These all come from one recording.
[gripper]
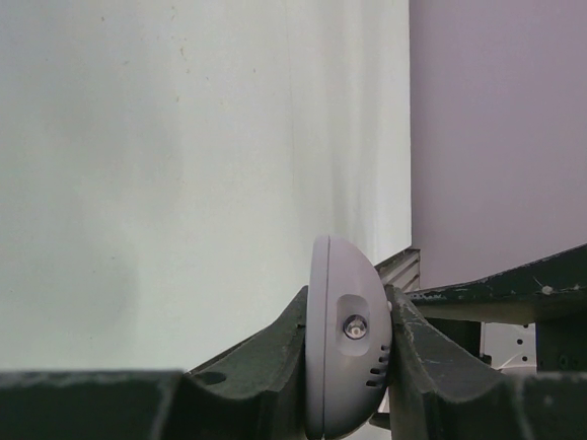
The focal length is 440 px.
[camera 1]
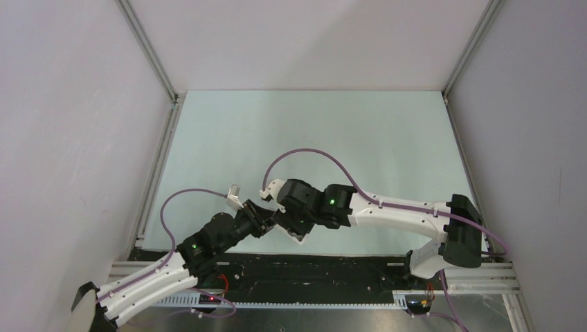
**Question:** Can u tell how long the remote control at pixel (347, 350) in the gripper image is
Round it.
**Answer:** about 2 inches

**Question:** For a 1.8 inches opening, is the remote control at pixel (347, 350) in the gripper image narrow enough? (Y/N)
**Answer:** Y

